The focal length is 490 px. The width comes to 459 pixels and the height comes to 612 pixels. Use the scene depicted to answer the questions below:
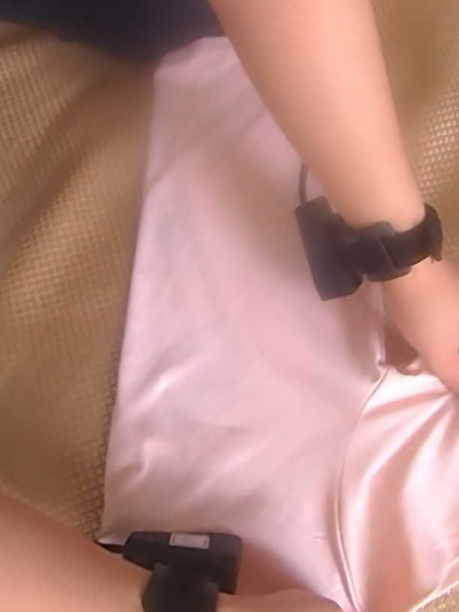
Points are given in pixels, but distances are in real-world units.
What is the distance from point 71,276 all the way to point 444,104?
36.0 cm

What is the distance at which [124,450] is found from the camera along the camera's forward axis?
35.3 centimetres

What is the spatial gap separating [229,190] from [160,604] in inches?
11.90

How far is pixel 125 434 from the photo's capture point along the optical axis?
358 millimetres

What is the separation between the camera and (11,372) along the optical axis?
0.392 meters

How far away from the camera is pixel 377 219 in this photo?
0.279m

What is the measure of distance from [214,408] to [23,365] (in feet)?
0.505

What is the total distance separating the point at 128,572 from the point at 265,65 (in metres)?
0.268

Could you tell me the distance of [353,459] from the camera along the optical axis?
338 mm

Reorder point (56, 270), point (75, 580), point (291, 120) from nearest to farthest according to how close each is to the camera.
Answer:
point (75, 580)
point (291, 120)
point (56, 270)

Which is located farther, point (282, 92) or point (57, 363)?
point (57, 363)

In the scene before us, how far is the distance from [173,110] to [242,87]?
68 millimetres

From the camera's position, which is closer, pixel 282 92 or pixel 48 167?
pixel 282 92

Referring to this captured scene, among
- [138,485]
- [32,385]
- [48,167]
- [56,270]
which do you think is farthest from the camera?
[48,167]

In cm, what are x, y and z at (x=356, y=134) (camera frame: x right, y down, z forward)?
(6.7, -9.0, 25.4)

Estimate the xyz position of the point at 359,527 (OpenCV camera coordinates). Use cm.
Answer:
(8.5, 14.5, 32.4)

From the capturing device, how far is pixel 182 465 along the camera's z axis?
35.4 centimetres

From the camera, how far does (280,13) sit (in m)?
0.228

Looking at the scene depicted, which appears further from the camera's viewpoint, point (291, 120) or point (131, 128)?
point (131, 128)

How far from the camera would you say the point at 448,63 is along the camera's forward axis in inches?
17.18

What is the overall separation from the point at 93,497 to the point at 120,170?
0.888 feet

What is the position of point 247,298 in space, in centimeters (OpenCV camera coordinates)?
(1.4, -0.6, 38.0)

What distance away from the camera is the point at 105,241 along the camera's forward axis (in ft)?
1.394
